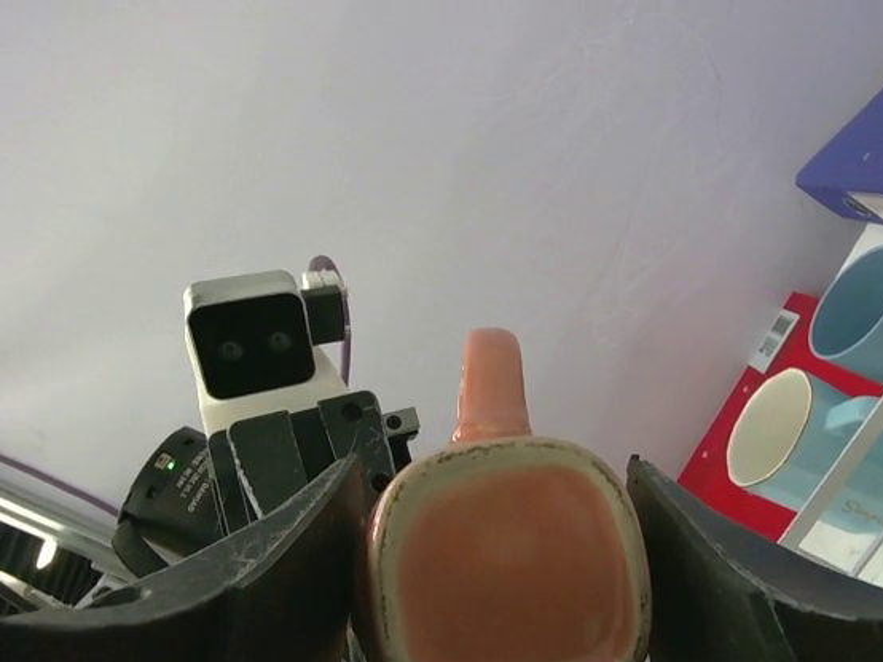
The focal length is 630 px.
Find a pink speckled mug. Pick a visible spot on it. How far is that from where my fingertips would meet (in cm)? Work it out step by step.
Where the fingertips would meet: at (498, 471), depth ≈ 14.9 cm
Pink speckled mug: at (504, 621), depth ≈ 9.6 cm
Forward = object depth − fingertip depth = 9.6 − 14.9 = -5.3 cm
Right of the fingertips ≈ 0.2 cm
Down from the fingertips ≈ 1.6 cm
Total distance = √(forward² + right² + down²) = √((-5.3)² + 0.2² + 1.6²) = 5.5 cm
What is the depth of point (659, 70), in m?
0.638
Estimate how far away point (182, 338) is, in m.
0.725
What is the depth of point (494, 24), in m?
0.632
